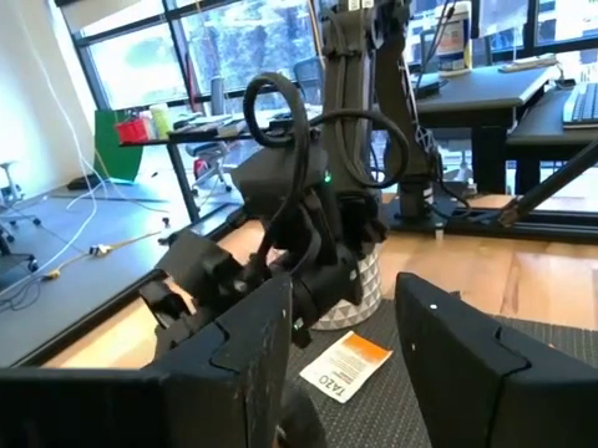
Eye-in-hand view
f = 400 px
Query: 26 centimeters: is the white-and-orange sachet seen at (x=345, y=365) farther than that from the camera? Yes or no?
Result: yes
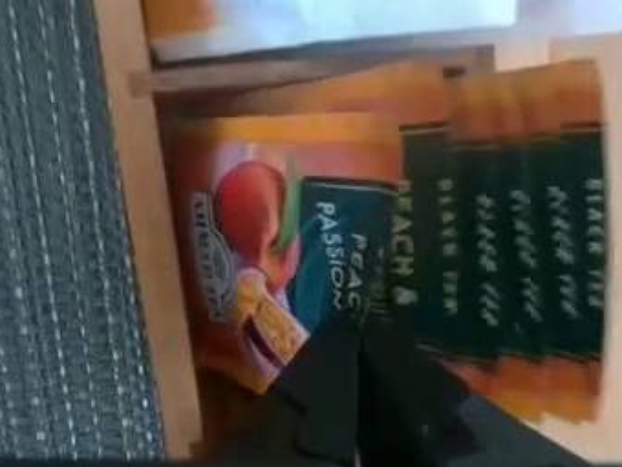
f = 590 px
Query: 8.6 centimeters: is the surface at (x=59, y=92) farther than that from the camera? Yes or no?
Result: yes
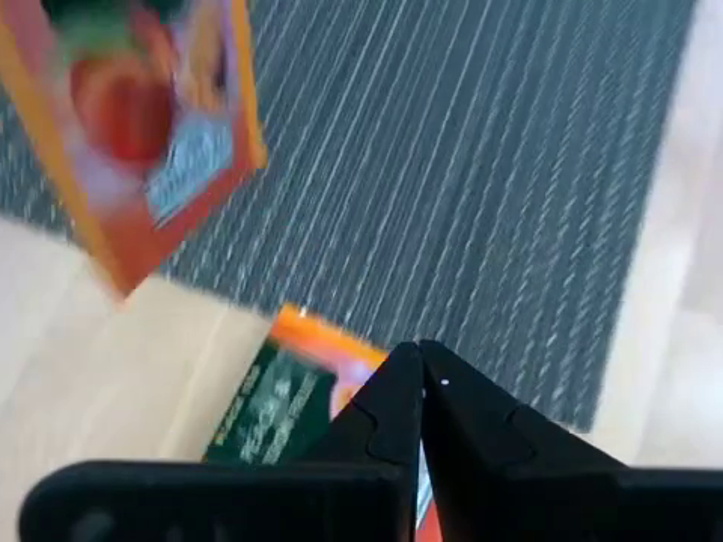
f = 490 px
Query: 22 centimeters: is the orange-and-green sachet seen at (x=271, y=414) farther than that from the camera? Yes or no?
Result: no
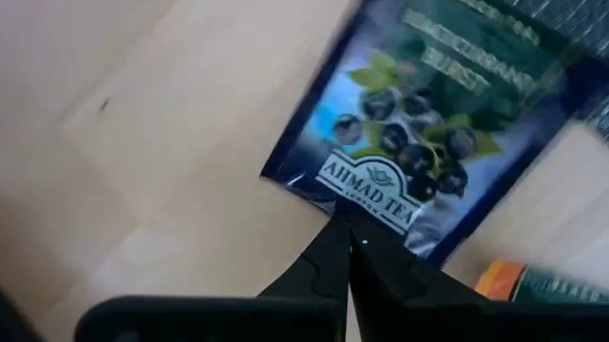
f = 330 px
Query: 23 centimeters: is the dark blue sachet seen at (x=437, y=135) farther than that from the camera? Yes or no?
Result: no
